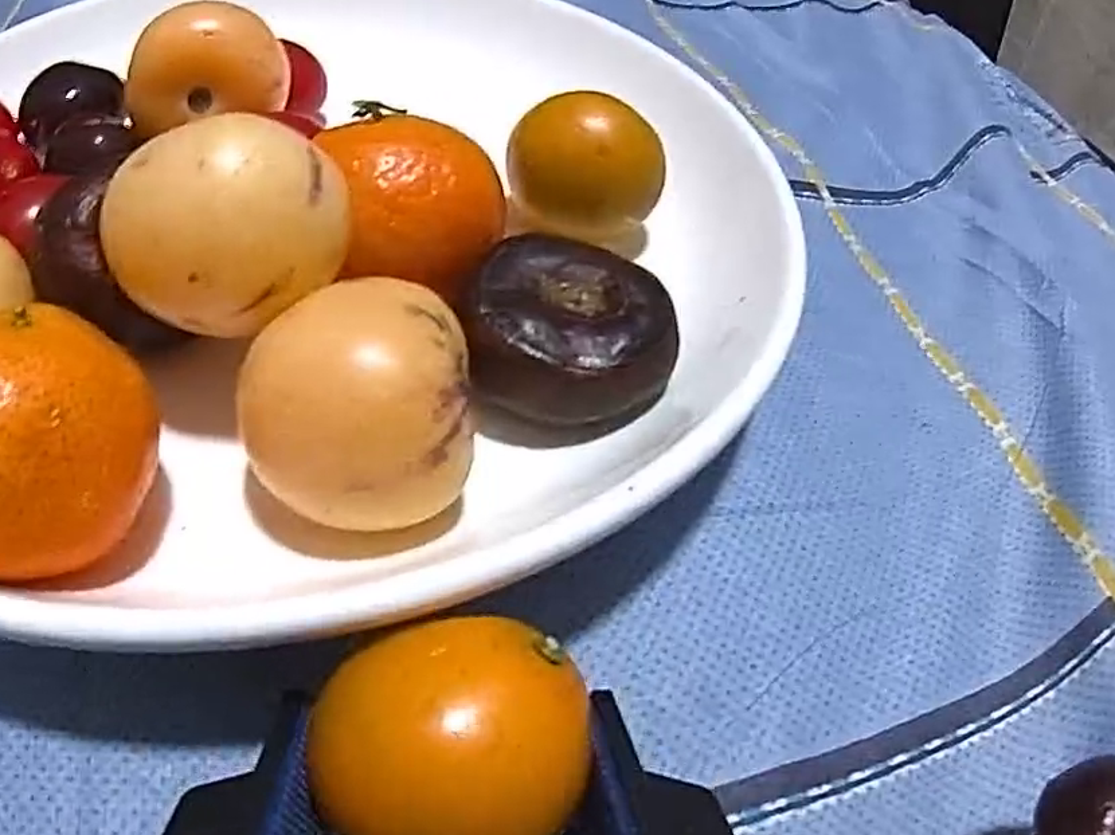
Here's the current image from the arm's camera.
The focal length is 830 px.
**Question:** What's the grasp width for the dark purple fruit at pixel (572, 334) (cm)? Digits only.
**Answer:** 4.0

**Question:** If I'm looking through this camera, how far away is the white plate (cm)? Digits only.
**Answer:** 13.5

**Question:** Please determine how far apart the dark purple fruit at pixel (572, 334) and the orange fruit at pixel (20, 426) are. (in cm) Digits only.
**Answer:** 9.2

